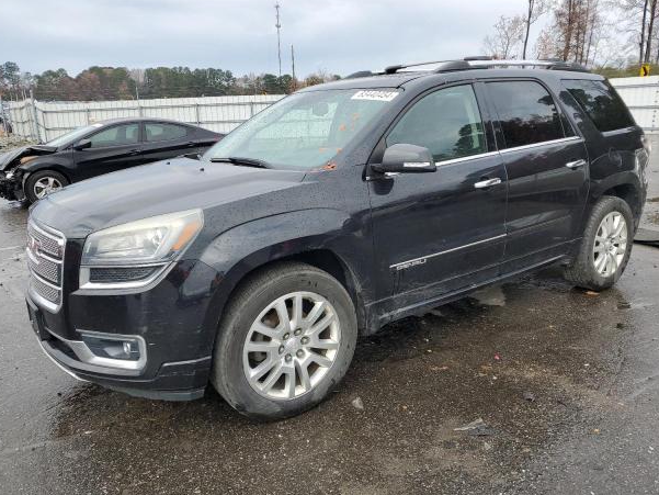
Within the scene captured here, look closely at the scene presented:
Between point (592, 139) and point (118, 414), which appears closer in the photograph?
point (118, 414)

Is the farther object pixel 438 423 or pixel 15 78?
pixel 15 78

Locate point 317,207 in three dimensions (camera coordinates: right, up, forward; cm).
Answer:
(-6, 21, 295)

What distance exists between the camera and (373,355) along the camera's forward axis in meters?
3.78

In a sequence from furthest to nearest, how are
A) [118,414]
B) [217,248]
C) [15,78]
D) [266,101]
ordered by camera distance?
[15,78], [266,101], [118,414], [217,248]

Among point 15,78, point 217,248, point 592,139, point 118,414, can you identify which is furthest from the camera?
point 15,78

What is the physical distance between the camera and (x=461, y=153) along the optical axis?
3627 mm

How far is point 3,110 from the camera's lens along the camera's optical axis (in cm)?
3139

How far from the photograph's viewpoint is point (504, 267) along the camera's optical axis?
398 cm

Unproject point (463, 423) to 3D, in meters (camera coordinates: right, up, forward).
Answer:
(0.71, -0.94, 2.93)

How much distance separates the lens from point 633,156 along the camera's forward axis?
4861mm

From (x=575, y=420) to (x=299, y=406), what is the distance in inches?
58.1

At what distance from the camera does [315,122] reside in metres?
3.78

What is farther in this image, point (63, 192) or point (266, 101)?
point (266, 101)

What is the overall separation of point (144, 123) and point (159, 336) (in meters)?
8.62

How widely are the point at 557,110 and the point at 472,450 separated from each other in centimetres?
287

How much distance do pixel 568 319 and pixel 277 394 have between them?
2.56 meters

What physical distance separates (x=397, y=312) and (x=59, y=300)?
1.87 metres

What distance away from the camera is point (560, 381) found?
11.0ft

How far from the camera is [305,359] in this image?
9.83 feet

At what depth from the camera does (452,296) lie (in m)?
3.69

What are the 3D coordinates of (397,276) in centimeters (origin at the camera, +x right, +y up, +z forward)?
(41, -17, 332)

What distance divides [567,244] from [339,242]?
2364mm
